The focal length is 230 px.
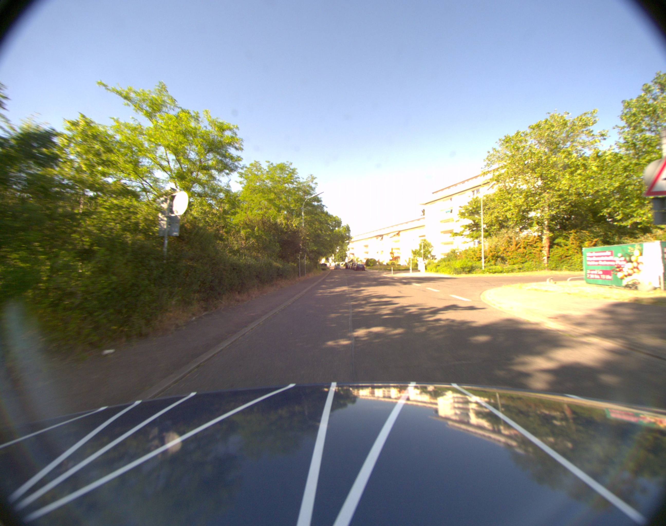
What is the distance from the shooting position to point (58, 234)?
399 centimetres

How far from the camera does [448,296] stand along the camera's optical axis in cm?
863

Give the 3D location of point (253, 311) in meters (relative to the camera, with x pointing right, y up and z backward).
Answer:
(-2.85, -1.61, -8.25)

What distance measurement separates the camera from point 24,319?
3.23 m

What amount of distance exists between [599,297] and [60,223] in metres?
13.2

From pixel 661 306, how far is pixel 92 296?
12.0 meters

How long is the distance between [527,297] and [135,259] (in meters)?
11.1

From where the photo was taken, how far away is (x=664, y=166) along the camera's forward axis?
3.79 meters

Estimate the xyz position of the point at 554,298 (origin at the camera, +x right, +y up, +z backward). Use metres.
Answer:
(6.86, -1.03, -7.30)

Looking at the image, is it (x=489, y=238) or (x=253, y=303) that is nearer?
(x=253, y=303)

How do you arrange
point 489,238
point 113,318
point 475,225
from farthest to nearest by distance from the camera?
point 475,225, point 489,238, point 113,318

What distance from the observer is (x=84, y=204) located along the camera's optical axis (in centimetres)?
467

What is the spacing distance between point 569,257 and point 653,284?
18.3 meters

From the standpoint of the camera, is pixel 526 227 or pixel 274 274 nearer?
pixel 274 274

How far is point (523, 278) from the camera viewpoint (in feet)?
43.3

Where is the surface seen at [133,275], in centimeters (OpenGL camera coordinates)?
(-426, -21, -496)

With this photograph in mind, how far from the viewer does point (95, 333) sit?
4120 millimetres

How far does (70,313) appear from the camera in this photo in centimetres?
380

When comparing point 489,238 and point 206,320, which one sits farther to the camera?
point 489,238

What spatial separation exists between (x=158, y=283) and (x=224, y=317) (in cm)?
225

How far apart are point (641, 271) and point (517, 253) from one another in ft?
52.1

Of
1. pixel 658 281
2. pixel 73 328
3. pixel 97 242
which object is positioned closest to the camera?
pixel 73 328

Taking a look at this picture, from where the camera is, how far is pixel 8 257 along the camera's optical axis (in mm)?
3417
